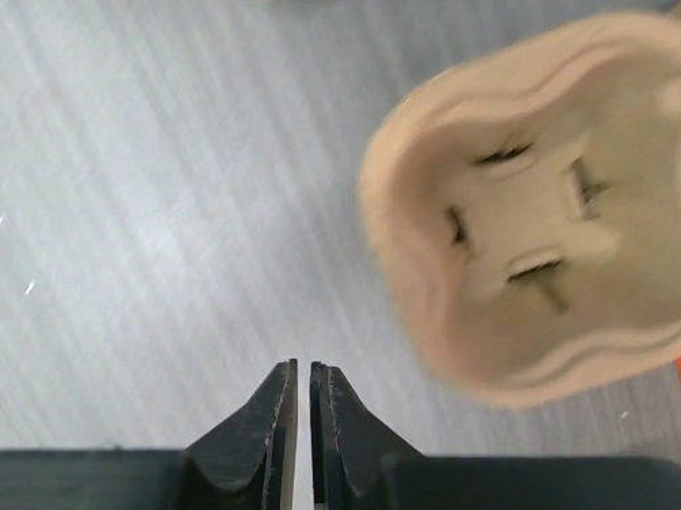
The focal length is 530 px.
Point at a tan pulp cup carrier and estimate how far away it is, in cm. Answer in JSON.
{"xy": [553, 191], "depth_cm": 18.4}
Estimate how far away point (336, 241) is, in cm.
25.7
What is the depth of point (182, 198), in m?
0.254
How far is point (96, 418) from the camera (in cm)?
28.7
